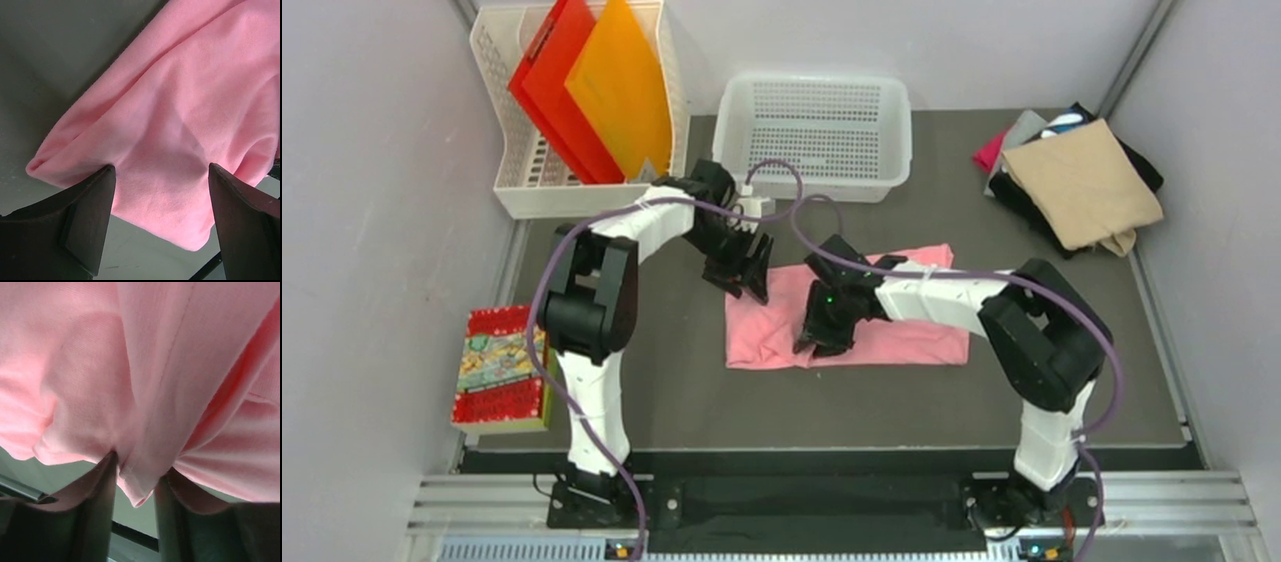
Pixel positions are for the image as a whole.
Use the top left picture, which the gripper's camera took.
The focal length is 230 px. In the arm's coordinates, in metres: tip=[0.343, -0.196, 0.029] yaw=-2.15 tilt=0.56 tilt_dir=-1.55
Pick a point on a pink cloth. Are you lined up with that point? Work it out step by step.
Pink cloth: at (202, 87)
Where the gripper would land: (158, 168)
Gap right in the image ≈ 0.032 m
Gap up in the image ≈ 0.048 m
Image right, in the arm's axes = (cos(yaw), sin(yaw)) = (cos(-2.15), sin(-2.15)) = (-0.547, -0.837)
Image up, in the arm's axes = (-sin(yaw), cos(yaw)) = (0.837, -0.547)
Move = gap right * image right + gap up * image up = 0.032 * (-0.547, -0.837) + 0.048 * (0.837, -0.547) = (0.023, -0.053) m
Goal = tip + move = (0.343, -0.196) + (0.023, -0.053) = (0.366, -0.249) m
Length of the move = sqrt(0.023^2 + (-0.053)^2) = 0.058 m
Lined up (within 0.02 m)? 0.058 >= 0.02, so no
